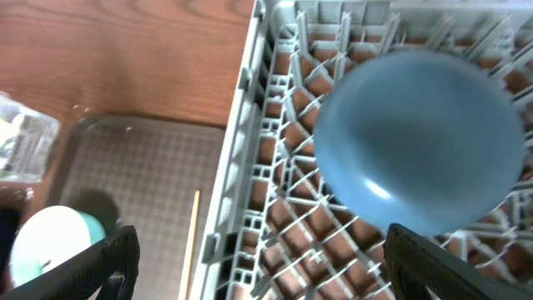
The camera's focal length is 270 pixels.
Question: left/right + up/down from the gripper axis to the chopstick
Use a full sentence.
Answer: You point straight at the chopstick after moving 0.103 metres left and 0.207 metres down.

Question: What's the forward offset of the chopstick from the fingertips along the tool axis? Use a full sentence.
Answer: Along where the gripper points, the separation between its tips and the chopstick is 0.206 metres.

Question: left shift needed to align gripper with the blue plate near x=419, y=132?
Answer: no

